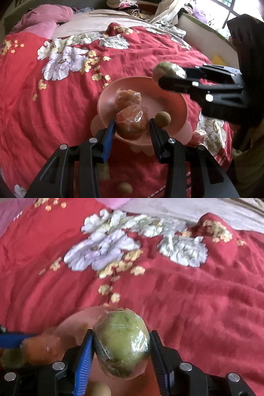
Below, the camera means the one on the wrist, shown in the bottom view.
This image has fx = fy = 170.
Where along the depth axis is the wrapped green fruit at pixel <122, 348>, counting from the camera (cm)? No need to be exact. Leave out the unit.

10

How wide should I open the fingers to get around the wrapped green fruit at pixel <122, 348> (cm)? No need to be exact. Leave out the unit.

4

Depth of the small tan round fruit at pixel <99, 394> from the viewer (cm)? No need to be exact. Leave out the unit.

14

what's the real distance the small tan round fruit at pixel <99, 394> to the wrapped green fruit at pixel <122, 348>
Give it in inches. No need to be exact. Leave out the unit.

3

